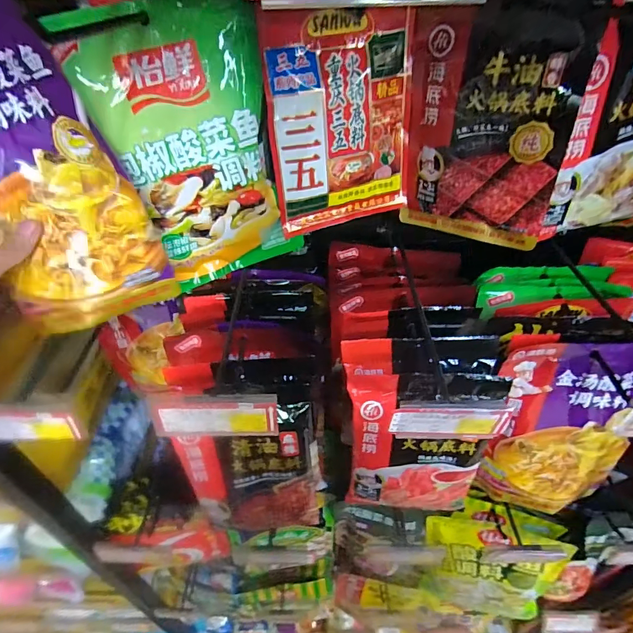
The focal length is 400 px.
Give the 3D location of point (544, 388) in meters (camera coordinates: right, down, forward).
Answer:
(0.258, 0.082, 0.455)

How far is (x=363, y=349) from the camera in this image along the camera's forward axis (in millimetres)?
434

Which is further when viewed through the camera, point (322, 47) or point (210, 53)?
point (322, 47)

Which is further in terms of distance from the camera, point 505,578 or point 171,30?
point 505,578

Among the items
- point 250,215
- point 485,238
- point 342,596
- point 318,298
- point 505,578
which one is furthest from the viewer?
point 342,596

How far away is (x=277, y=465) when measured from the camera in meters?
0.43

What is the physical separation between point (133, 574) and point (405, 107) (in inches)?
34.06

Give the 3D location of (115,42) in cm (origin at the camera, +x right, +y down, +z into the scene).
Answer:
(-15.2, -20.7, 29.6)

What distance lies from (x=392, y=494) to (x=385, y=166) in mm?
389

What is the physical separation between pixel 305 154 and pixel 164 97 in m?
0.14

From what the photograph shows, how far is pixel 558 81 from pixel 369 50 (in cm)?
16.9

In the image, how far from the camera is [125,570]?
71.1cm

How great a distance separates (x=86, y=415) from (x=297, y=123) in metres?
0.49

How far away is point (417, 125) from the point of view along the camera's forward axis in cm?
43.3

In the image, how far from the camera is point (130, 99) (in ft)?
1.04

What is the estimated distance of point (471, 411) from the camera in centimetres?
31.5

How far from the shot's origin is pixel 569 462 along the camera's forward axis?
1.636ft

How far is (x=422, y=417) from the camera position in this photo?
1.045ft

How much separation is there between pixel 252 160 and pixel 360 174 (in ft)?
0.42

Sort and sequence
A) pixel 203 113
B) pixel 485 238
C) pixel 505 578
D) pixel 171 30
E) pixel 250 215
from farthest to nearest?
pixel 505 578 → pixel 485 238 → pixel 250 215 → pixel 203 113 → pixel 171 30

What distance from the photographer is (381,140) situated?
17.06 inches

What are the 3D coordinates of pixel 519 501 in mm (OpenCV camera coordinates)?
(273, 247, 540)

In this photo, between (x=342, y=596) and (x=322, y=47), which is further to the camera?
(x=342, y=596)
